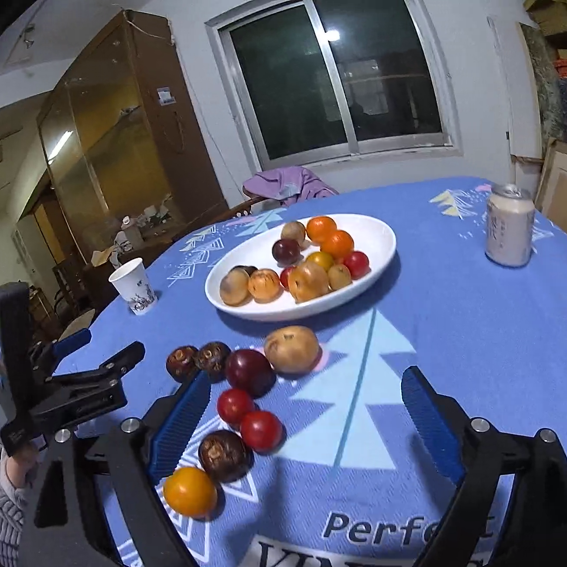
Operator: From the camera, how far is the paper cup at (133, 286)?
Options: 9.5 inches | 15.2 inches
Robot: 15.2 inches
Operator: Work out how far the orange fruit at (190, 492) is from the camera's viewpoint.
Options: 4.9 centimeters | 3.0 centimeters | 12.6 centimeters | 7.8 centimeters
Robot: 12.6 centimeters
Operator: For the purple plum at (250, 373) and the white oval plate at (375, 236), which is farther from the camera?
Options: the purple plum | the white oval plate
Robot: the white oval plate
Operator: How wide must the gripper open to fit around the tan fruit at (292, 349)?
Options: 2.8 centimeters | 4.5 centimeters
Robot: 4.5 centimeters
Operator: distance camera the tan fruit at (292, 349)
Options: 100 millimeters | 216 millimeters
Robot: 216 millimeters
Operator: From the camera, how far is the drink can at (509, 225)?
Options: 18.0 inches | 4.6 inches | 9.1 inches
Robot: 9.1 inches
